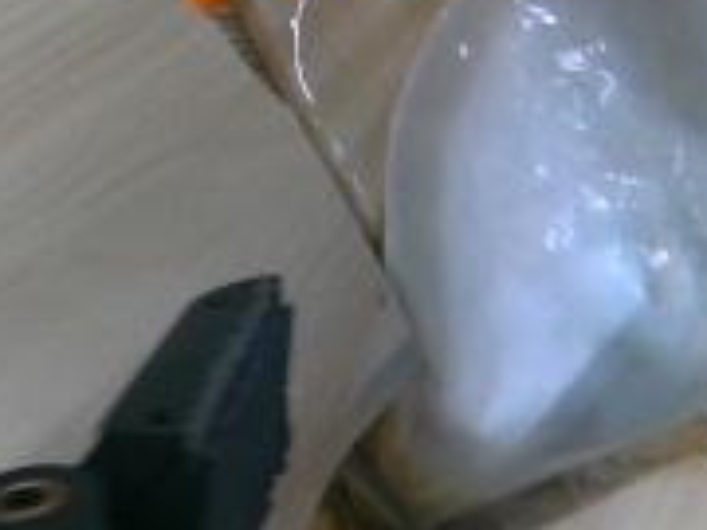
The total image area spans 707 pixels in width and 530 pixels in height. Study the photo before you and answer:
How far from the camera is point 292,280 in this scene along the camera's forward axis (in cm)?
16.9

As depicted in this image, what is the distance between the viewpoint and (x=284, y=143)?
18.8 cm

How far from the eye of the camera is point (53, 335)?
15.5 cm

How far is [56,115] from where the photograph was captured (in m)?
0.183

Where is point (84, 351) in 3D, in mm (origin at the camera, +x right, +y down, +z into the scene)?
(-47, 15, 154)

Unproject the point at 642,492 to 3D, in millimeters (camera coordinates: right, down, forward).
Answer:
(54, 43, 153)

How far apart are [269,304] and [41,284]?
0.080 meters

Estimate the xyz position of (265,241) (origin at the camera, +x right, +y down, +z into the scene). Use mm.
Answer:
(-17, -5, 173)

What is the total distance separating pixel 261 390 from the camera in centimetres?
8.6

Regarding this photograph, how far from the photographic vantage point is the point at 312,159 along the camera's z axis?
186mm

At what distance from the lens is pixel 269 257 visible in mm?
171

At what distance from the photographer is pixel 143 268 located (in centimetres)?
16.5

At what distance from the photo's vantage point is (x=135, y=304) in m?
0.161
